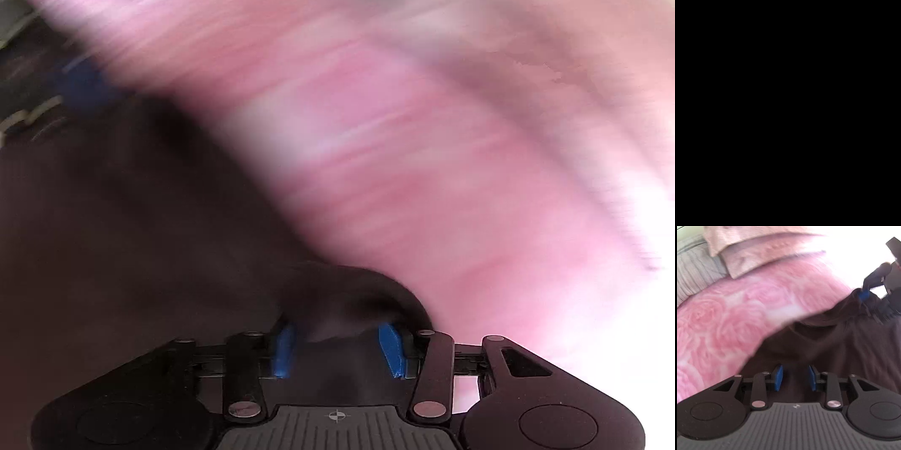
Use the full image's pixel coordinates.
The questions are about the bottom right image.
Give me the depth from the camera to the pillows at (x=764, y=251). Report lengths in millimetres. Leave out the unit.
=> 322
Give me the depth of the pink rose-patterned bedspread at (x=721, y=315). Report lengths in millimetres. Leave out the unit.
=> 260
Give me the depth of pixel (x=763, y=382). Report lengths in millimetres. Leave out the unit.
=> 88
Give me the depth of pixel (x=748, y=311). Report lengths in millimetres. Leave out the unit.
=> 274
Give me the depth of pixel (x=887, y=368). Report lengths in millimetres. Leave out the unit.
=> 179
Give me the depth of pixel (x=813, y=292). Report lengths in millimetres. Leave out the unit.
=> 312
